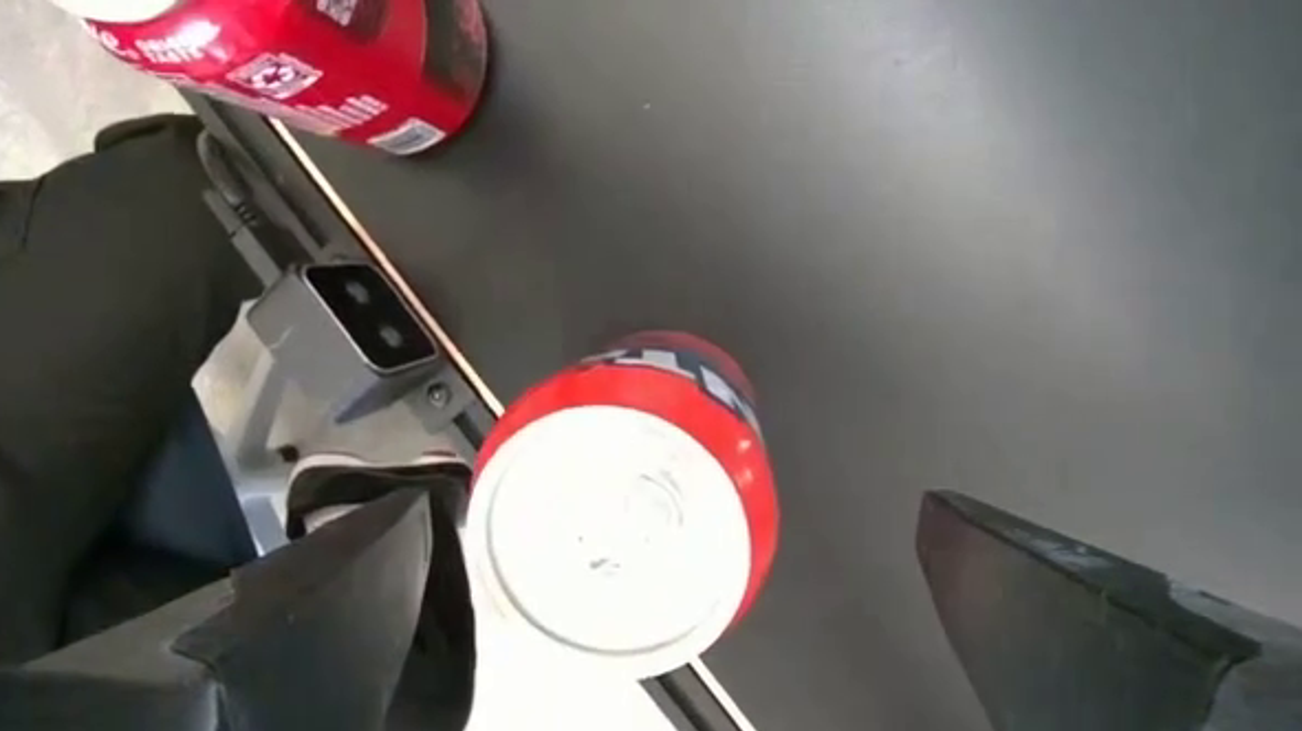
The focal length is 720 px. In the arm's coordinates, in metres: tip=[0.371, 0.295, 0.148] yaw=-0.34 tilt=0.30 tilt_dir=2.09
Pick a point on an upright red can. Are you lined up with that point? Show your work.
Upright red can: at (631, 518)
Going straight down, the gripper lands at: (691, 490)
Error right in the image ≈ -0.011 m
Error up in the image ≈ -0.006 m
Image right, in the arm's axes = (cos(yaw), sin(yaw)) = (cos(-0.34), sin(-0.34)) = (0.943, -0.333)
Image up, in the arm's axes = (-sin(yaw), cos(yaw)) = (0.333, 0.943)
Move = error right · image right + error up · image up = -0.011 · (0.943, -0.333) + (-0.006) · (0.333, 0.943) = (-0.012, -0.002) m
New position = tip + move = (0.371, 0.295) + (-0.012, -0.002) = (0.359, 0.293) m
Distance to move = √((-0.012)² + (-0.002)²) = 0.012 m
Lined up (within 0.02 m)? 0.012 < 0.02, so yes
